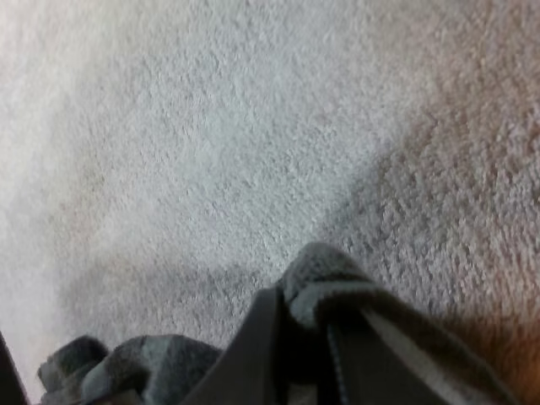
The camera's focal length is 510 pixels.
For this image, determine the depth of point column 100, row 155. Estimated at 35.4 cm.
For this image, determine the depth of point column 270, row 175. Estimated at 25.2 cm.
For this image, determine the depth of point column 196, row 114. Estimated at 27.7 cm.
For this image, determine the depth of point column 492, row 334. Estimated at 19.6 cm.
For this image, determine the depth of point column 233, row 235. Estimated at 28.2 cm.
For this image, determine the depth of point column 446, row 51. Estimated at 18.1 cm.
